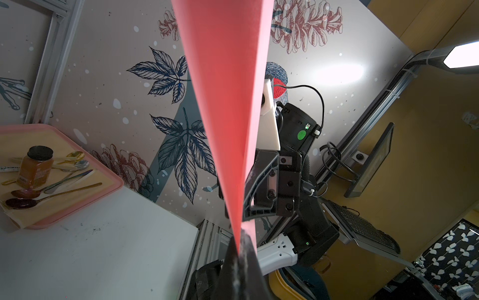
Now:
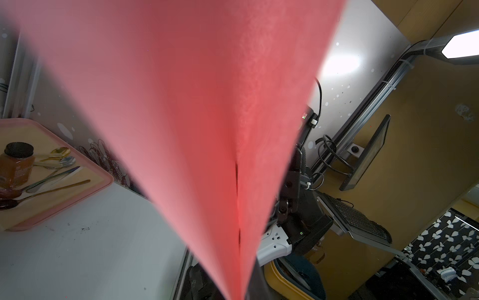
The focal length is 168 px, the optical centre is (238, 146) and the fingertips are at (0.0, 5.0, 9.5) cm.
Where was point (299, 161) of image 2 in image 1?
[301, 164]
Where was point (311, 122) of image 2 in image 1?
[314, 133]
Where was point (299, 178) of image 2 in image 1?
[300, 180]
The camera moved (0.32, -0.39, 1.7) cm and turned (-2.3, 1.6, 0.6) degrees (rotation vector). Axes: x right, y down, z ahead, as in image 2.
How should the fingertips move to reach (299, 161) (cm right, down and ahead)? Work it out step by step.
Match in image 1: (301, 164)
Lens distortion: small
Corrected for the turn = (301, 164) rotated by (2.3, -1.6, -0.6) degrees = (296, 156)
Parallax in y = 156 - 161 = -5 px, too small to triangulate
Depth by eye ~ 17.0 cm
Right of the camera = (x - centre x) * depth / focal length = (299 - 238) * 17.0 / 168 = 6.2 cm
Down from the camera = (y - centre y) * depth / focal length = (161 - 146) * 17.0 / 168 = 1.5 cm
Offset = (right, down, depth) - fingertips = (6.2, 1.5, 17.0) - (0.0, 5.0, 9.5) = (6.2, -3.5, 7.5) cm
Is that point where the fingertips would close? no
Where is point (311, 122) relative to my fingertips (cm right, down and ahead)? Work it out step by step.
Match in image 1: (314, 133)
Lens distortion: small
Corrected for the turn = (314, 133) rotated by (2.3, -1.6, -0.6) degrees = (309, 126)
Parallax in y = 126 - 122 = 4 px, too small to triangulate
Depth by eye ~ 23.8 cm
Right of the camera ~ 10.3 cm
Down from the camera ~ -3.1 cm
Offset = (right, down, depth) - fingertips = (10.3, -3.1, 23.8) - (0.0, 5.0, 9.5) = (10.3, -8.1, 14.3) cm
Is that point where the fingertips would close? no
